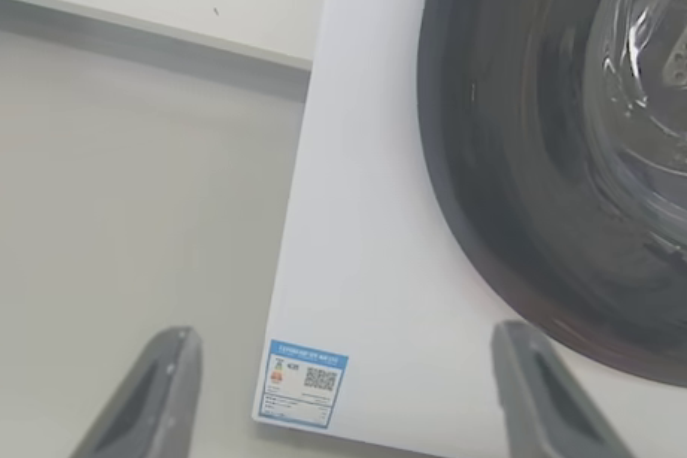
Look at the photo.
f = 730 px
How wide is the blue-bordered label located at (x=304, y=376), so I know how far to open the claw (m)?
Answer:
0.07 m.
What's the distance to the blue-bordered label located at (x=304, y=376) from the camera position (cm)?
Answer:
65 cm.
